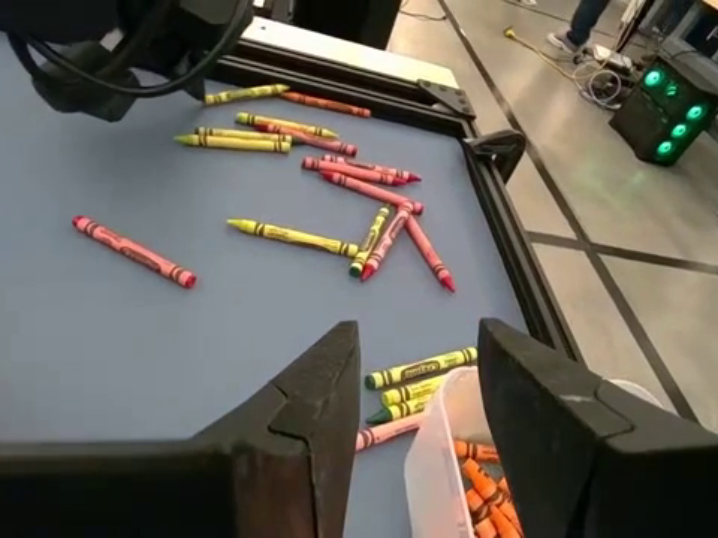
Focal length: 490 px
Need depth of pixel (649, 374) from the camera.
1.579 m.

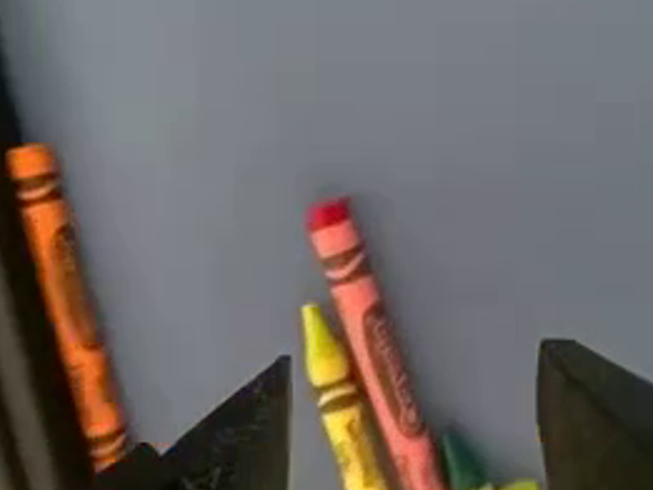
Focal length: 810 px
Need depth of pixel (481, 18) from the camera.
0.155 m.

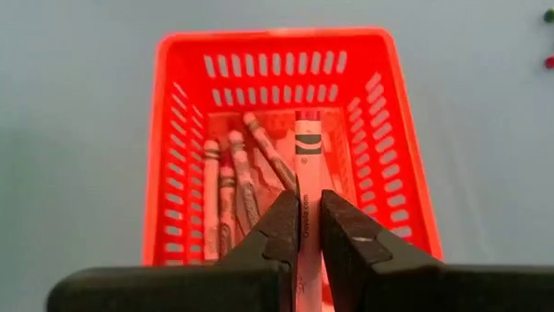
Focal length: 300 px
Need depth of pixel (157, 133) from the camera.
0.126 m.

